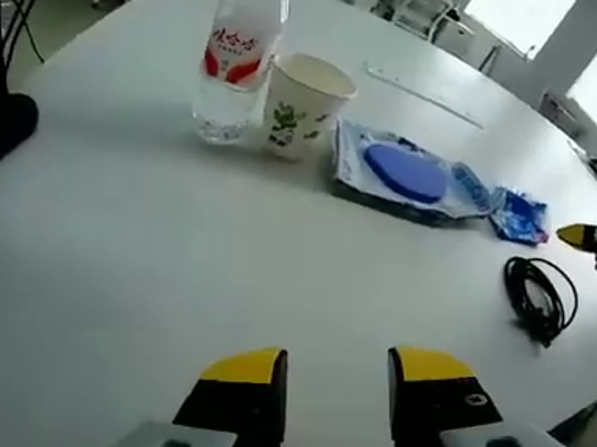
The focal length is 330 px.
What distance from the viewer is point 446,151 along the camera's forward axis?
1.445 feet

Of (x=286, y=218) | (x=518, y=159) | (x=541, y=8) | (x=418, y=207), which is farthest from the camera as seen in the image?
(x=541, y=8)

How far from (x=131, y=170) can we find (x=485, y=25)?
4.55m

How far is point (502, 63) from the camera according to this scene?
50.95 inches

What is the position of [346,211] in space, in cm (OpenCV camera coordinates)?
(4.2, -1.1, 28.5)

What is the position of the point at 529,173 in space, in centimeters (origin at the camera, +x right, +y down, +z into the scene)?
(47.5, -10.0, 55.8)

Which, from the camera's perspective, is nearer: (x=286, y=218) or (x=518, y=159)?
(x=286, y=218)

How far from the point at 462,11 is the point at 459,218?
481.1cm

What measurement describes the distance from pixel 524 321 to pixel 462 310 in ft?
0.31

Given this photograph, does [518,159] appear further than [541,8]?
No

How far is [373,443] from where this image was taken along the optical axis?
167mm

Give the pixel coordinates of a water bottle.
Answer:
(240, 49)

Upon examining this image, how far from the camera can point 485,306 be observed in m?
0.27

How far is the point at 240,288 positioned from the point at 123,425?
0.12 meters

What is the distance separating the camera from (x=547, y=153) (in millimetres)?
768

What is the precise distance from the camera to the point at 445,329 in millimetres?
240

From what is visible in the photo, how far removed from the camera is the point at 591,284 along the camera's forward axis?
0.39 m

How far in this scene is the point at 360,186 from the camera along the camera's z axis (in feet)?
0.98

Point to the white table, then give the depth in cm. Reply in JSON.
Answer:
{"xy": [81, 256], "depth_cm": 17.6}
